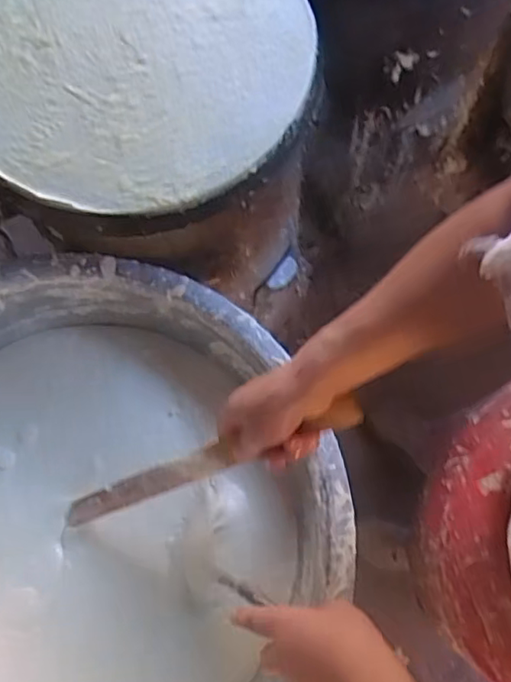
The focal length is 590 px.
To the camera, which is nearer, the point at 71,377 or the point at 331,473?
the point at 331,473

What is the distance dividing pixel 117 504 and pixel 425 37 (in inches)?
25.91

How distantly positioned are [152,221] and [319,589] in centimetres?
37.1

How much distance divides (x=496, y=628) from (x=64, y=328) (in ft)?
1.759

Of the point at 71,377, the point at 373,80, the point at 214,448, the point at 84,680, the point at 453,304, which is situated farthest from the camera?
the point at 373,80

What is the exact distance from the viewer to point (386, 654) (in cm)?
39.7

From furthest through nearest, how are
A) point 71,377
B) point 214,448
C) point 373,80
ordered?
point 373,80, point 71,377, point 214,448

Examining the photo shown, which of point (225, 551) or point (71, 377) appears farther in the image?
point (71, 377)

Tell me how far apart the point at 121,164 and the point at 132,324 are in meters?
0.212

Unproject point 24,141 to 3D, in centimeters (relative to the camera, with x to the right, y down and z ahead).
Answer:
(-22.0, -19.0, 55.3)

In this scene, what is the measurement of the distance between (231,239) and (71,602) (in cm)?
42.1

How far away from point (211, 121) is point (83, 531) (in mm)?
443

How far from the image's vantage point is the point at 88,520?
62.4 centimetres

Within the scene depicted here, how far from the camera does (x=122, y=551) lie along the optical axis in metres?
0.630

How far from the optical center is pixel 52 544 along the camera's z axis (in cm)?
63.1

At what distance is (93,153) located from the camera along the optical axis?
549 mm

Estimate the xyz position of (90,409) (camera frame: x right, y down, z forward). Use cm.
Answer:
(-18.8, 7.8, 67.0)

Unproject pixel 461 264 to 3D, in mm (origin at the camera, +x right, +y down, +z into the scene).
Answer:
(135, -50, 386)

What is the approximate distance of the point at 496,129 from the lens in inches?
46.22

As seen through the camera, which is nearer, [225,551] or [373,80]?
[225,551]

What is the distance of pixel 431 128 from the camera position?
0.897 m

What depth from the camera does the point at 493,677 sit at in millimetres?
579

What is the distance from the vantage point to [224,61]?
565mm
